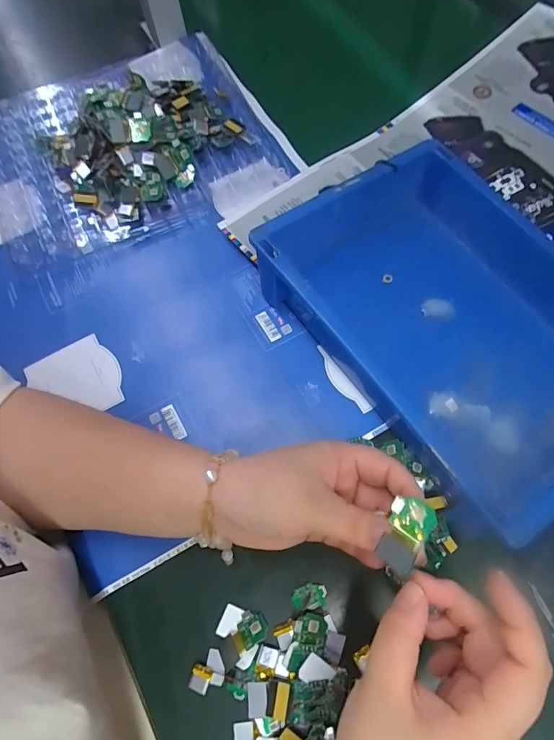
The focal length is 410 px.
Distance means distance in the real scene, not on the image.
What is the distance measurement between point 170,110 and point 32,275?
0.234 metres

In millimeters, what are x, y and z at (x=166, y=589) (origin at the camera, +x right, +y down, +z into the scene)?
(-92, 186, 331)

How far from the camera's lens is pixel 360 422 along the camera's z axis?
1.118 feet

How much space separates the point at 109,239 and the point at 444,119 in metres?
0.423

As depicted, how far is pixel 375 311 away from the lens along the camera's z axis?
38.4 cm

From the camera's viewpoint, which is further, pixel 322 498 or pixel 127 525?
pixel 127 525

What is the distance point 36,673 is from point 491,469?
12.49 inches

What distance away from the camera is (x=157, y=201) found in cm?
45.1

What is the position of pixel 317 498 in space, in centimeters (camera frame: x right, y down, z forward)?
(2.5, 7.6, 23.0)

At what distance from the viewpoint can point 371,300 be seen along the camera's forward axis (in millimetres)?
384

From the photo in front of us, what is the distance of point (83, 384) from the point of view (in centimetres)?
37.6

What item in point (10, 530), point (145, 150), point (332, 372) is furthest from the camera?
point (145, 150)

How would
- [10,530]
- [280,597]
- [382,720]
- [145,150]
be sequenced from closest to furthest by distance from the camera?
[382,720] < [10,530] < [280,597] < [145,150]

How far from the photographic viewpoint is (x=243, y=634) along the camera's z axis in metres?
0.274

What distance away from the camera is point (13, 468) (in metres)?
0.267

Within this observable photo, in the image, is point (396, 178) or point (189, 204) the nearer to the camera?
point (396, 178)

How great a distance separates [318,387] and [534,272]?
0.724 feet

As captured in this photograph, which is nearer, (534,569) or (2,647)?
(2,647)

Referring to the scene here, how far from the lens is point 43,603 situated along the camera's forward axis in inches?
8.62

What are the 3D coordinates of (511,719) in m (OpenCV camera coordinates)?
(0.098, 0.145, 0.148)

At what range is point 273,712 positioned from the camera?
245mm

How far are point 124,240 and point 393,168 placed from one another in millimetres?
271

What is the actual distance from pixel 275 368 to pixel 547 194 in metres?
0.372
